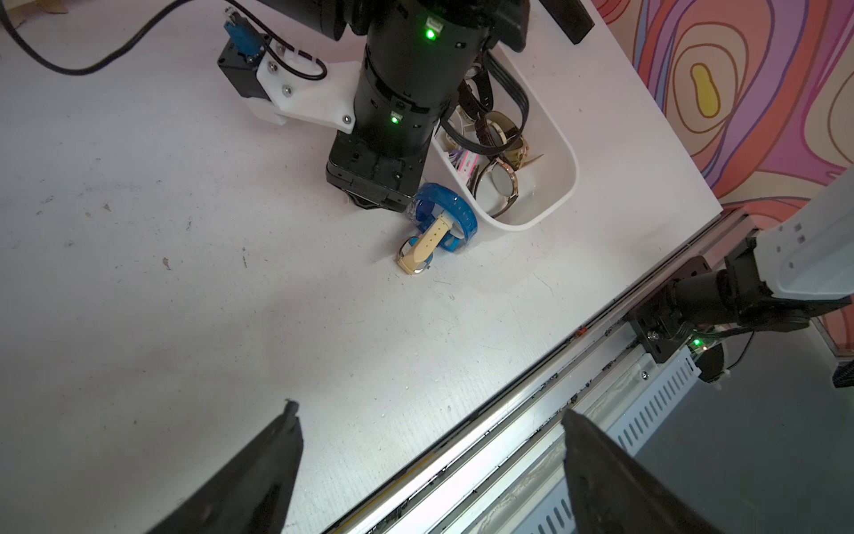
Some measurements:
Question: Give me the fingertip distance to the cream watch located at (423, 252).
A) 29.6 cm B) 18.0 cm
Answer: B) 18.0 cm

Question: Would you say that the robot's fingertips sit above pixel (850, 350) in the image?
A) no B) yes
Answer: A) no

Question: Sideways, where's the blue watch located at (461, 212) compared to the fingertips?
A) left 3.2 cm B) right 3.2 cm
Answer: B) right 3.2 cm

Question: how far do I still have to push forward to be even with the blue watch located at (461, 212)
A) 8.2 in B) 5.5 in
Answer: A) 8.2 in

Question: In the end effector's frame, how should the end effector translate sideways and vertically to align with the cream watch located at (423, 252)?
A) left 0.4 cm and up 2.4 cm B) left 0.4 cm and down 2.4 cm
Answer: B) left 0.4 cm and down 2.4 cm

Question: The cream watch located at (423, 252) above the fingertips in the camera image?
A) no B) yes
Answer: B) yes

